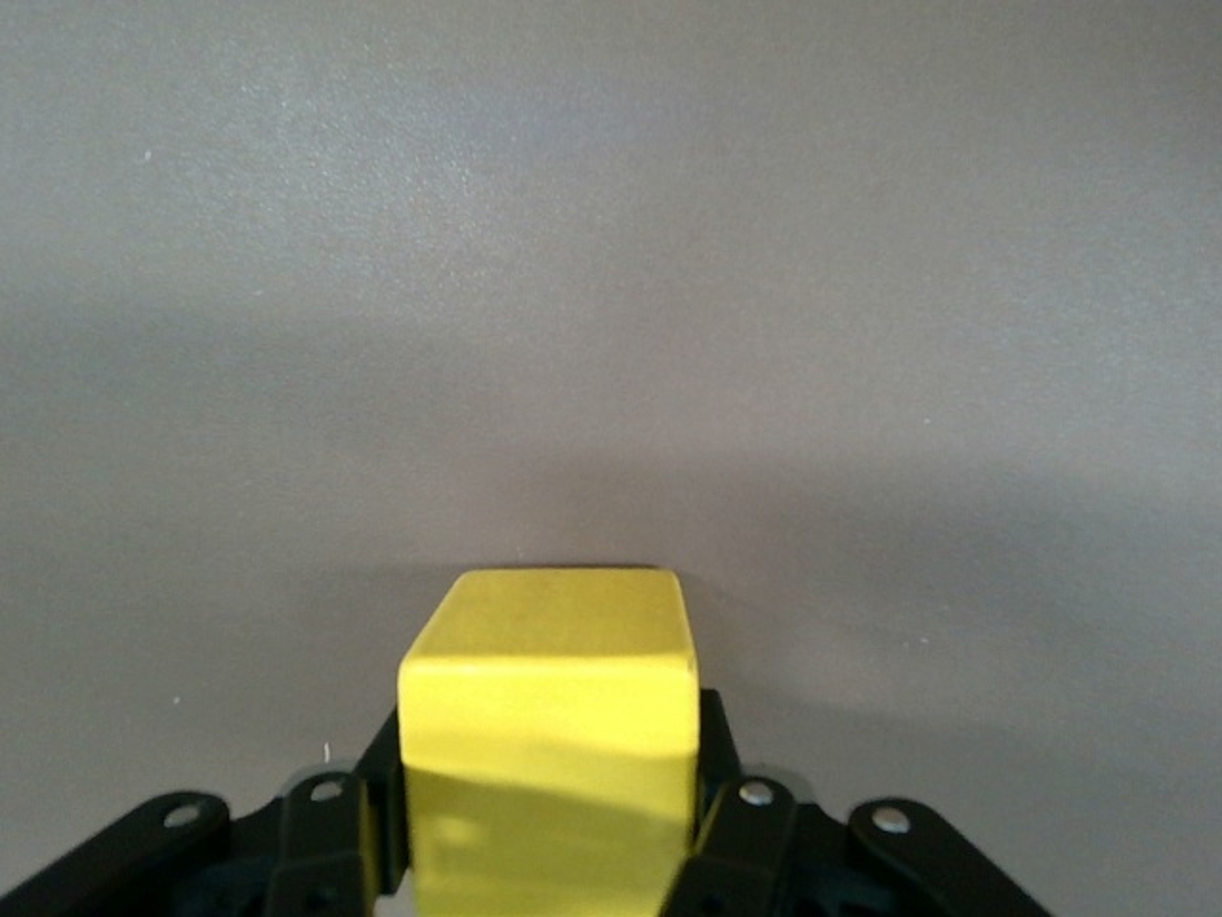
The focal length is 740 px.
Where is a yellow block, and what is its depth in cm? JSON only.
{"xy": [548, 686], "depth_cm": 11.9}
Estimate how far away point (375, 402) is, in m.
0.165
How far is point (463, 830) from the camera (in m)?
0.123
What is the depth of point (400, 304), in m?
0.161
